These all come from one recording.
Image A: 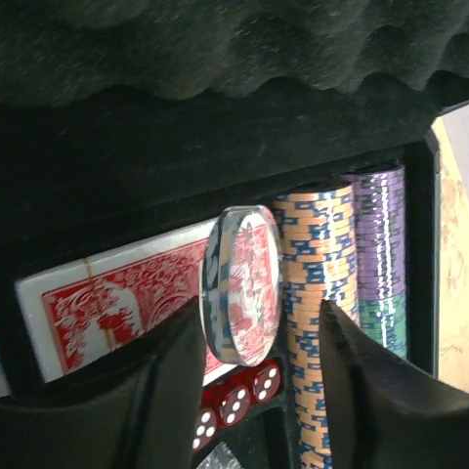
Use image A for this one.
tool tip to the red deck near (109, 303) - 5.1 centimetres
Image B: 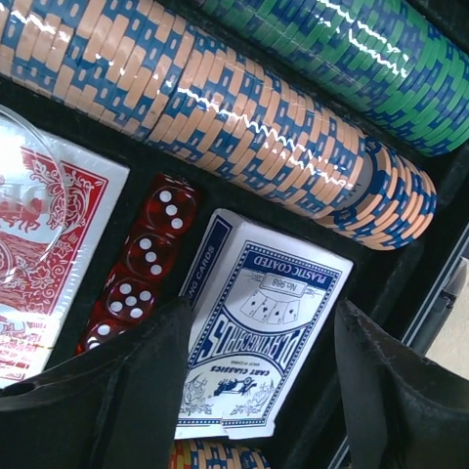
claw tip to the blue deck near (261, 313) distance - 2.1 centimetres
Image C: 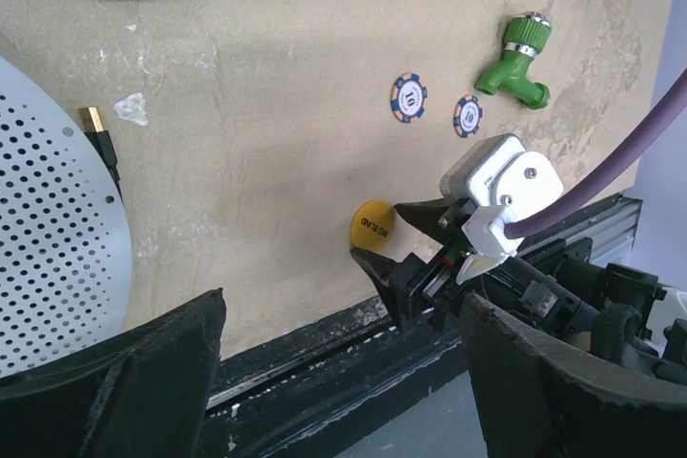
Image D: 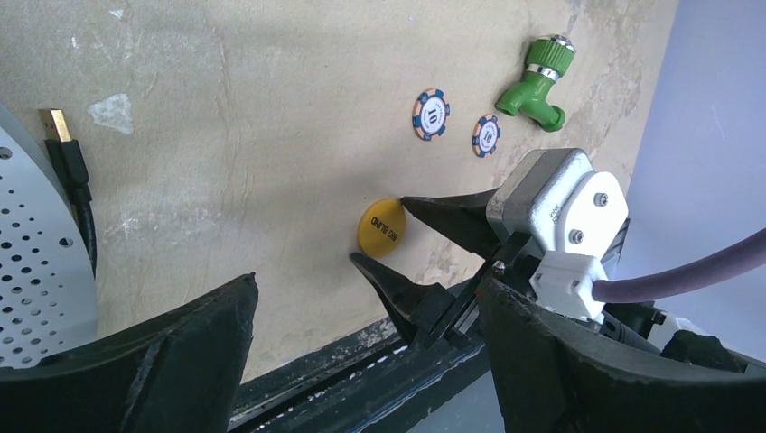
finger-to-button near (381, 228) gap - 15.7 centimetres
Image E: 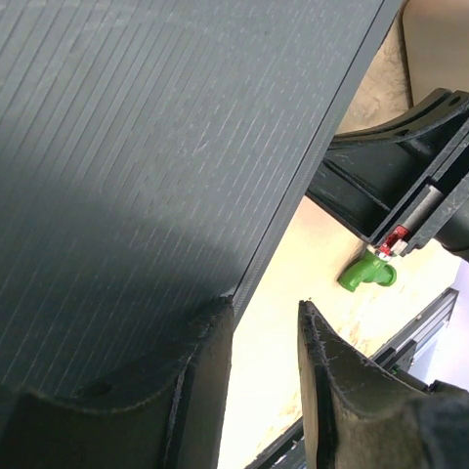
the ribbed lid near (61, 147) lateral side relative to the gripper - left
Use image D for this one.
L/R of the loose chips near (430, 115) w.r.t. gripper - right
